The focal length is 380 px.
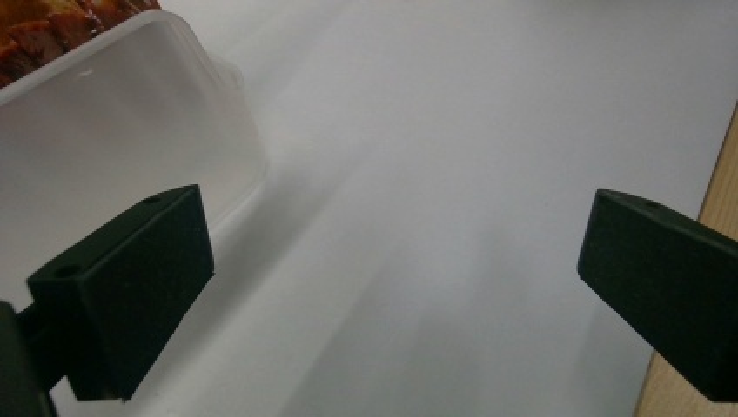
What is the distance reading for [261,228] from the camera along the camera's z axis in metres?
0.174

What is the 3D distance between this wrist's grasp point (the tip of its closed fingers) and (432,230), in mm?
51

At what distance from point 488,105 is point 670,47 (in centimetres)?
10.6

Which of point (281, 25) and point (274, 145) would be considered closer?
point (274, 145)

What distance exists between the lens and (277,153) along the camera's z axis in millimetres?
201

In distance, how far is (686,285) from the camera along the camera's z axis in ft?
0.217

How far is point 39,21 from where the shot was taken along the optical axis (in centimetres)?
16.4

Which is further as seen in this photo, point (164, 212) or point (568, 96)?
point (568, 96)

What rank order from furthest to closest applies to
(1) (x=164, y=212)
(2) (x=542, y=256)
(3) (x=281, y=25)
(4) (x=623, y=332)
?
1. (3) (x=281, y=25)
2. (2) (x=542, y=256)
3. (4) (x=623, y=332)
4. (1) (x=164, y=212)

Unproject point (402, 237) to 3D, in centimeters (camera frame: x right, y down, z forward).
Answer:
(1.4, 1.2, 16.0)

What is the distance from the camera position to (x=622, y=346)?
0.401 feet

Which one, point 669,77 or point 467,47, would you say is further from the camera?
point 467,47

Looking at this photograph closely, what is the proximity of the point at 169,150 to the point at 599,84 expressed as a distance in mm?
207

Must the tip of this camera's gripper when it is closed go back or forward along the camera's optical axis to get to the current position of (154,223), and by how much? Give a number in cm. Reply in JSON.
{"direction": "back", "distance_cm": 4.1}

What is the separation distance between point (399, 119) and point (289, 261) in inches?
3.78

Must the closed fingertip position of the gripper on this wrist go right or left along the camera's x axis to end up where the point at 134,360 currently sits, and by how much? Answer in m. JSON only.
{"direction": "left", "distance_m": 0.049}

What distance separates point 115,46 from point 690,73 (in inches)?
9.81

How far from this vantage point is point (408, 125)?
0.199 meters

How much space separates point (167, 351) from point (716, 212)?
8.59 inches

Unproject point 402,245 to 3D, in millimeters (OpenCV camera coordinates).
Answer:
(14, 15, 157)

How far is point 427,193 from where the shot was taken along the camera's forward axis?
171 mm

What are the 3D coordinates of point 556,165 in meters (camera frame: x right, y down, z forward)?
(0.084, -0.019, 0.169)

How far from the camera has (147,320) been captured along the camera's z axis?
6.7 cm

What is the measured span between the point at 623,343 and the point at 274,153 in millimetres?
172

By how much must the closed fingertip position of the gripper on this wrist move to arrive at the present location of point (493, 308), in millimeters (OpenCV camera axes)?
(35, 34, 25)

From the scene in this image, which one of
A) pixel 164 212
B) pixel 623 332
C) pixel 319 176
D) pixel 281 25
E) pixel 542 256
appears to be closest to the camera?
pixel 164 212

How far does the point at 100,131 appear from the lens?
11.1 centimetres
